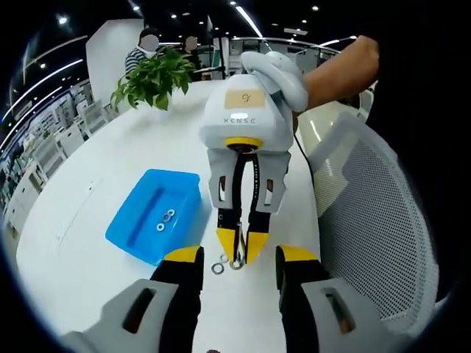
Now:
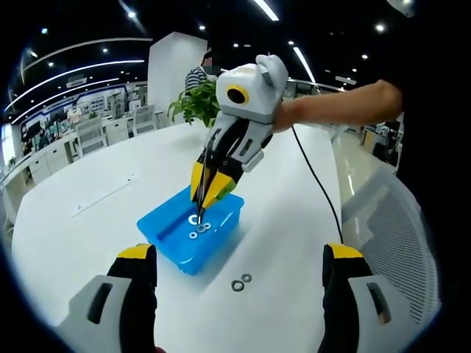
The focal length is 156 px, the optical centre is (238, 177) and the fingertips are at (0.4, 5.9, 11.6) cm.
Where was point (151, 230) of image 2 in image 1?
[121, 237]
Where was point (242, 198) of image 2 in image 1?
[197, 174]
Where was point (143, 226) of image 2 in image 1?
[112, 236]
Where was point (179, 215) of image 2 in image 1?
[142, 209]
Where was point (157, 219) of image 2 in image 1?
[124, 222]
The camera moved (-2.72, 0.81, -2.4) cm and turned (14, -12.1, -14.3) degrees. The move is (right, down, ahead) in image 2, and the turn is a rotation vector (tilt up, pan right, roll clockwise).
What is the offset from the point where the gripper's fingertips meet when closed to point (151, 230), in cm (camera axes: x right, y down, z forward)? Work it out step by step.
In image 1: (121, 237)
Lens distortion: too large to triangulate
Estimated depth ≈ 23.6 cm
Right of the camera ≈ -15.5 cm
Down from the camera ≈ 9.6 cm
From the fingertips = (right, down, depth) - fingertips = (-15.5, 9.6, 23.6) - (0.4, 5.9, 11.6) = (-15.9, 3.7, 12.0) cm
Would the fingertips close on that exact spot? no
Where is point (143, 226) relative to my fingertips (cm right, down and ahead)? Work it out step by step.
In image 1: (112, 236)
Lens distortion: too large to triangulate
Estimated depth ≈ 21.8 cm
Right of the camera ≈ -16.0 cm
Down from the camera ≈ 8.4 cm
From the fingertips = (right, down, depth) - fingertips = (-16.0, 8.4, 21.8) - (0.4, 5.9, 11.6) = (-16.4, 2.5, 10.2) cm
Would the fingertips close on that exact spot? no
